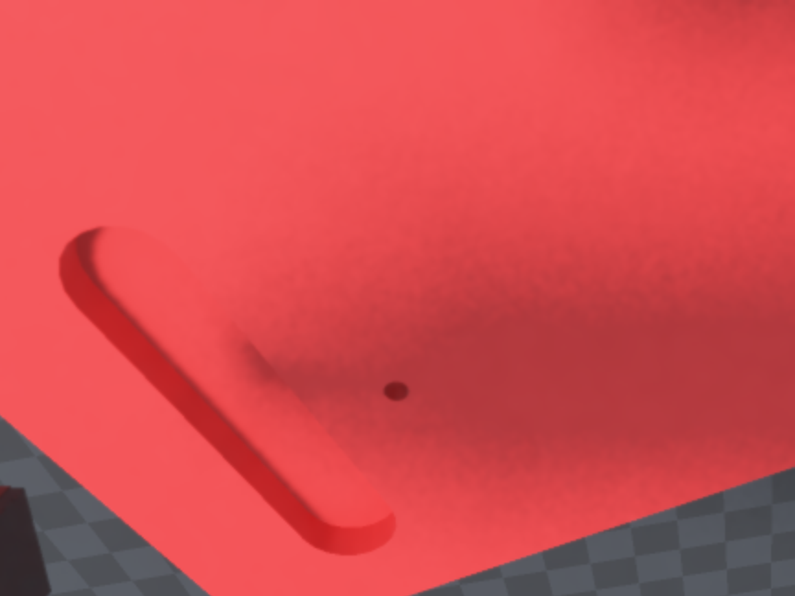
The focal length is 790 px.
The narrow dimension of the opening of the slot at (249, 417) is 18 mm.
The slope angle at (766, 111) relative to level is 0 deg.
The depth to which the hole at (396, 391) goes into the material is 3 mm.
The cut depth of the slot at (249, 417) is 7 mm.
